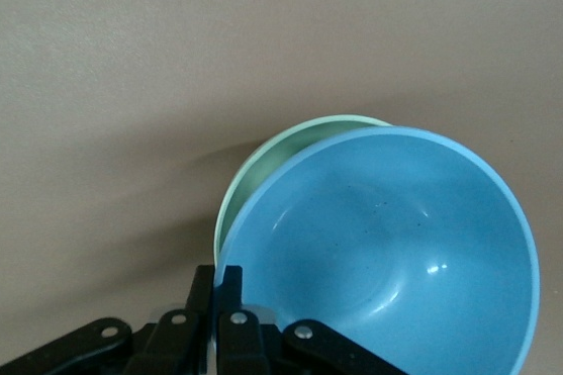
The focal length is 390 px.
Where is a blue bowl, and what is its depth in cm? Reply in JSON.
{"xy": [386, 236], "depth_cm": 18.0}
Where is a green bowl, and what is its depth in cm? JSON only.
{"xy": [270, 157], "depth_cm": 18.6}
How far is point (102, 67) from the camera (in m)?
0.222
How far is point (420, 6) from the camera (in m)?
0.252
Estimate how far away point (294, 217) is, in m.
0.174
